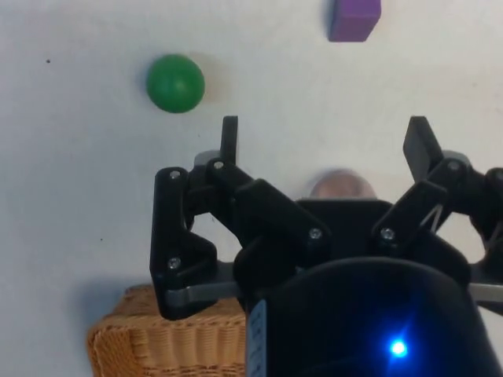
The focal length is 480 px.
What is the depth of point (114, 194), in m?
0.447
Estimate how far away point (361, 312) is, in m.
0.107
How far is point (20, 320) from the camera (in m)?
0.543
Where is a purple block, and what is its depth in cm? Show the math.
Pixel: (355, 19)
Endpoints: (332, 20), (377, 20)
Size in the image = 377 - 332 = 45 px
Actual size ~ 3.1 cm
Distance = focal length * actual size / size in the image = 480 * 3.1 / 45 = 33.1 cm
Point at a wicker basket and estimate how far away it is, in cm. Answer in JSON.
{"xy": [131, 343], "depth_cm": 55.9}
